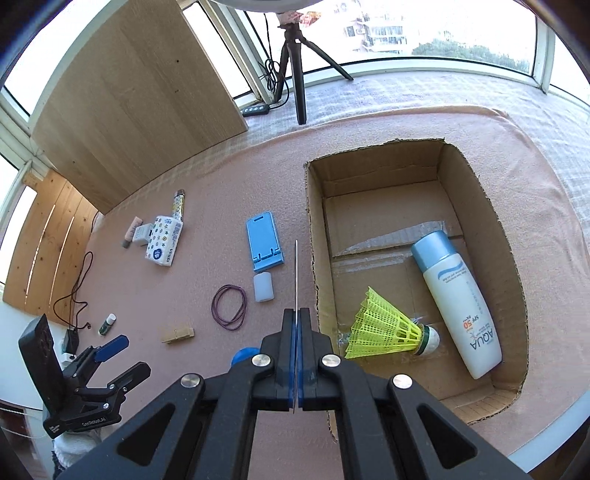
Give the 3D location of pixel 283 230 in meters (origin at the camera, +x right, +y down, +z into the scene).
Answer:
(-0.016, -0.032, 0.279)

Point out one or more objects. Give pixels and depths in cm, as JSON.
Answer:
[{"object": "thin flat card", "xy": [295, 273], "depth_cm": 25.3}, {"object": "white sunscreen bottle", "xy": [457, 299], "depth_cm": 15.8}, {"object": "yellow shuttlecock", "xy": [383, 328], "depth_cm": 15.5}, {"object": "cardboard box", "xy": [313, 236], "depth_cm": 19.3}]

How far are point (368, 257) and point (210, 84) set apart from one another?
1.301 ft

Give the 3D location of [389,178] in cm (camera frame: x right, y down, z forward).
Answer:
(10.9, -9.2, 23.9)

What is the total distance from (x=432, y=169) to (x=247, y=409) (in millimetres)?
284

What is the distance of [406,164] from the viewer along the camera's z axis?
22.1 centimetres

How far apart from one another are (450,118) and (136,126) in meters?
0.61

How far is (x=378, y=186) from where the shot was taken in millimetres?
250

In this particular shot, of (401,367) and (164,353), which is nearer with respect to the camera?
(401,367)

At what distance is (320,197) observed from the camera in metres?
0.25

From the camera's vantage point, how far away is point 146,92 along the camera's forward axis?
11.07 inches

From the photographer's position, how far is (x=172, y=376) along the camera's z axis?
25.2 centimetres

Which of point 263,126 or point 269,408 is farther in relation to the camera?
point 263,126

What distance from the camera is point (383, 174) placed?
0.775 feet

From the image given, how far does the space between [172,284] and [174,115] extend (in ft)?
1.08

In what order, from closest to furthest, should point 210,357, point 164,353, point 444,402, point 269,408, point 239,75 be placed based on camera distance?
1. point 269,408
2. point 444,402
3. point 210,357
4. point 164,353
5. point 239,75

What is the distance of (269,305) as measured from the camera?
24.9 cm

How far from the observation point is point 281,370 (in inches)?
2.92
